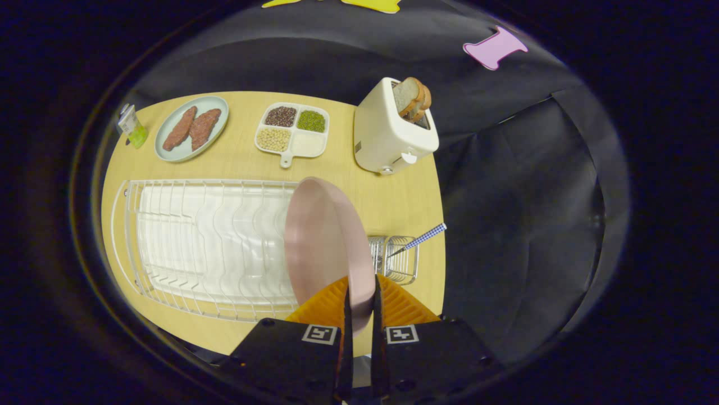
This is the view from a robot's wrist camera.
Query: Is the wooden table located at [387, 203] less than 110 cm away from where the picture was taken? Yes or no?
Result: Yes.
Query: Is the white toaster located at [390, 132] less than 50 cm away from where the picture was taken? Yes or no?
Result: Yes.
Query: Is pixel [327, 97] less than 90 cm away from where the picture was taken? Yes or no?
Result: Yes.
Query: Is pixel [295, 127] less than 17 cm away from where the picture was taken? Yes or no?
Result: No.
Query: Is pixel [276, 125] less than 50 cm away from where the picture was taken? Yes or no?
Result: Yes.
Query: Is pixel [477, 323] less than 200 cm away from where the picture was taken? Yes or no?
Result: Yes.
